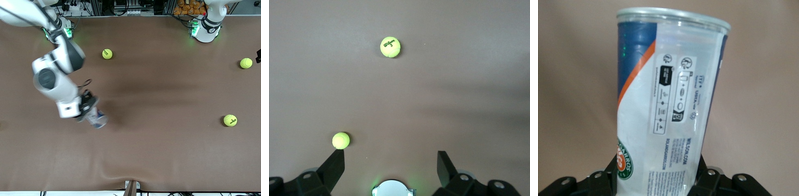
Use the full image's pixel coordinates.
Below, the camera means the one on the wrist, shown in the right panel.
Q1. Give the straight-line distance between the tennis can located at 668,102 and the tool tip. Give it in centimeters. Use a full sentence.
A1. The gap between the jaw tips and the tennis can located at 668,102 is about 8.9 cm.

